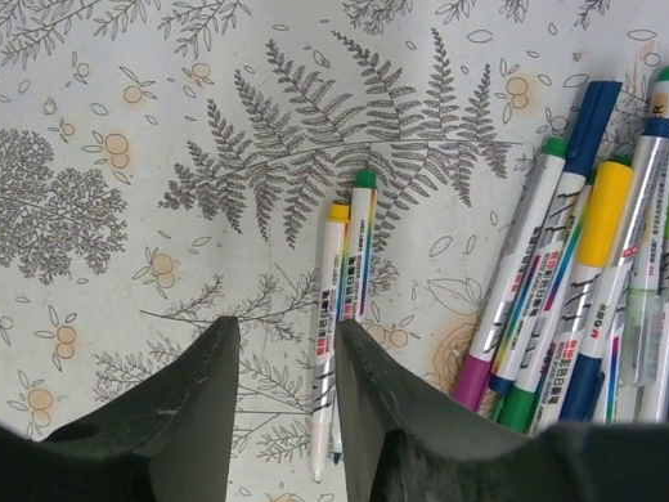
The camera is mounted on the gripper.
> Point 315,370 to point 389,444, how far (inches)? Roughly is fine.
7 in
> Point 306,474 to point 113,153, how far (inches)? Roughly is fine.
7 in
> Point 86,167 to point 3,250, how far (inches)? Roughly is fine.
2 in
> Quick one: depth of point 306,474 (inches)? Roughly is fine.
10 in
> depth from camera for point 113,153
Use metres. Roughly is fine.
0.25 m
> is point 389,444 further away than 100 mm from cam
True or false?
false
